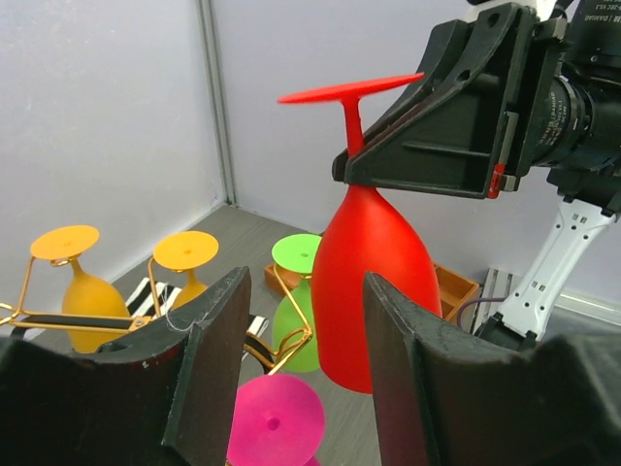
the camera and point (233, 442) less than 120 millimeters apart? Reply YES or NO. NO.
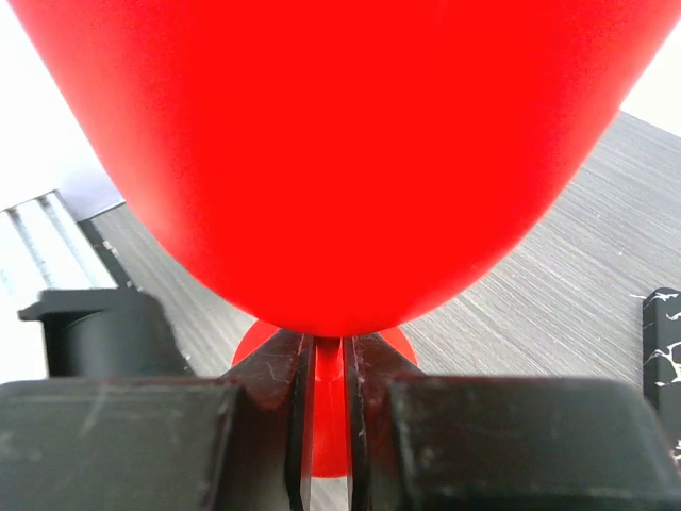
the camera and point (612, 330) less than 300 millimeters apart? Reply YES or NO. NO.
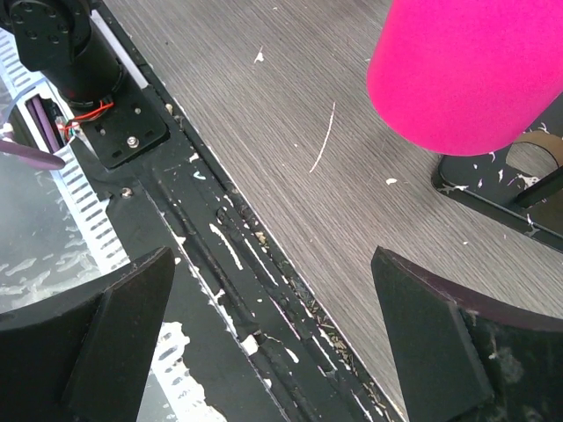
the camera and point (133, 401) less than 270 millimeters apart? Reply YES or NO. YES.
